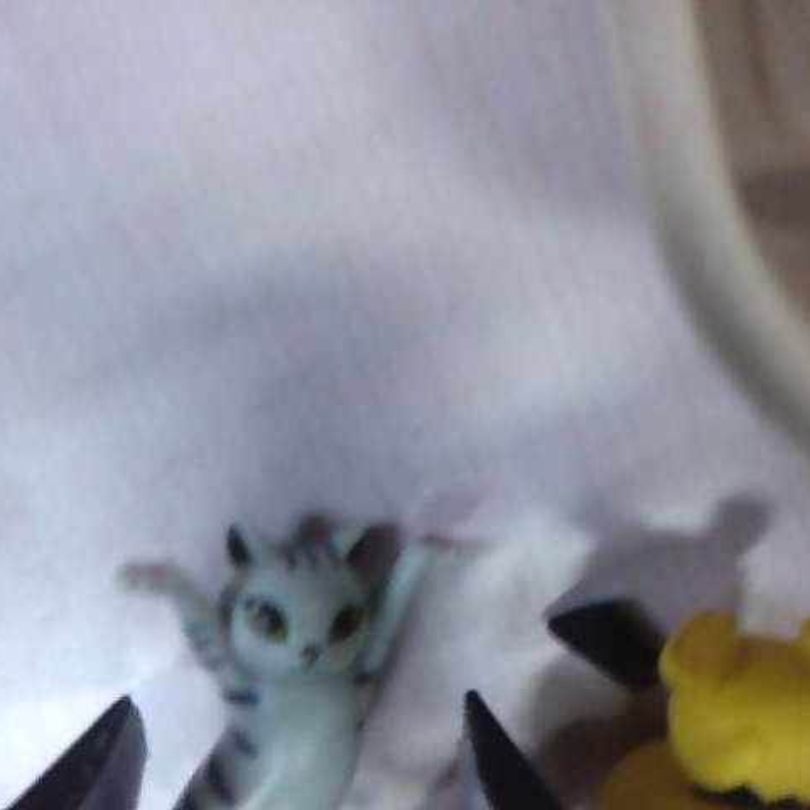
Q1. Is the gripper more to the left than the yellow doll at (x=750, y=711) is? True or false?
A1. true

